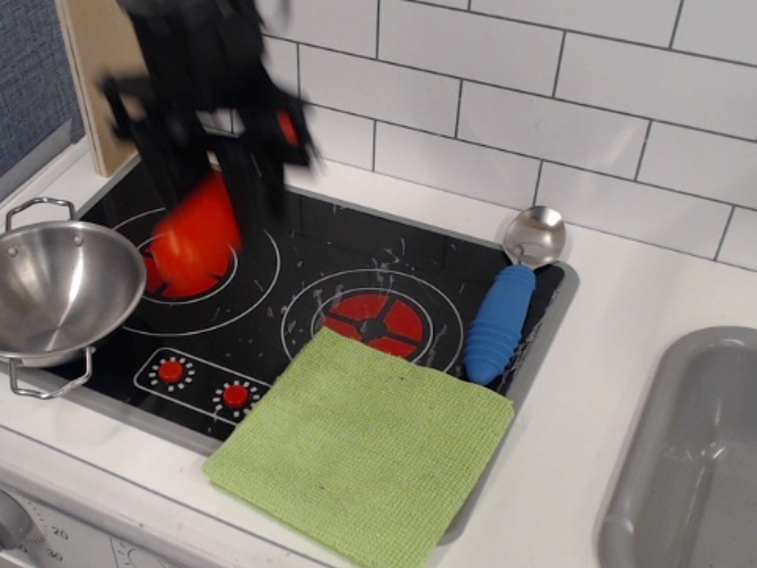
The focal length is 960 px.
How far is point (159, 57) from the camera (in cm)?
37.3
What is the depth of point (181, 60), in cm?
36.8
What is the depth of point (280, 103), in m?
0.37
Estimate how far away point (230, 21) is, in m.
0.38
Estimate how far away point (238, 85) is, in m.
0.39
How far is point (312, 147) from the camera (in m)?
0.39
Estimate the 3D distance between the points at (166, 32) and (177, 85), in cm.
2.3
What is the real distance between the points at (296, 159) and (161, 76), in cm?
6.3
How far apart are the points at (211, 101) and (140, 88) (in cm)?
3.9
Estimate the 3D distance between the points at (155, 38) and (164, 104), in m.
0.03
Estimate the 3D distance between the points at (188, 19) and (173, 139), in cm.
6.7
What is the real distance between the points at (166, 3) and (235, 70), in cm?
4.8
